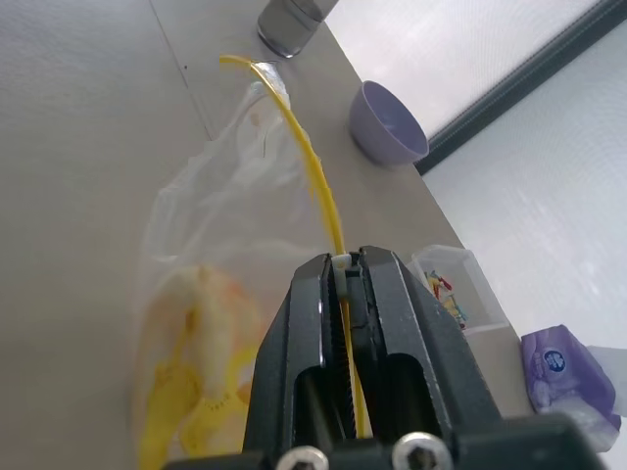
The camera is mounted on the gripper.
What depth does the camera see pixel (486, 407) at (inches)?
Approx. 2.2 inches
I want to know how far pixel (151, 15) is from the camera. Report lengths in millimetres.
Approx. 376 millimetres
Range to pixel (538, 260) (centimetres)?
Approx. 75.3 centimetres
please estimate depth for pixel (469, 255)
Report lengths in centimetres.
Approx. 49.2 centimetres
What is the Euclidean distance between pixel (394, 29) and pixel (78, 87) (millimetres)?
Approx. 831 millimetres
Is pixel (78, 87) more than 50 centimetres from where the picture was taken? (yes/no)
No
